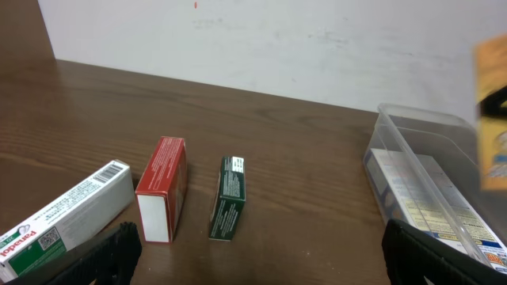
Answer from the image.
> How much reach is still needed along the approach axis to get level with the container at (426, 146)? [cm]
It's 27.7 cm.
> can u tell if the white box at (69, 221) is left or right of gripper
Left!
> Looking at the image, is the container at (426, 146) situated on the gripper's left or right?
Right, no doubt.
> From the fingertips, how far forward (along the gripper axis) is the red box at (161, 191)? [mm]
I'd say 110 mm.
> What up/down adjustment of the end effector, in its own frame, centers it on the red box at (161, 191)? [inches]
In the tool frame, the vertical correction needed to align with the red box at (161, 191) is 2.5 in down.
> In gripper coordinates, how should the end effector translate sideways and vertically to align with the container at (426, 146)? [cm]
To line the gripper up with the container at (426, 146) in its own frame, it should move 26.0 cm to the right and 10.2 cm down.
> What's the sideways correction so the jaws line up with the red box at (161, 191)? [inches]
For the red box at (161, 191): 3.2 in to the left.
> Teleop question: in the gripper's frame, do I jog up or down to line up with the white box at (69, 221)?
To aim directly at the white box at (69, 221), the end effector must shift, in its own frame, down.
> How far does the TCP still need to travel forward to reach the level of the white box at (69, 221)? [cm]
Close to 9.6 cm.
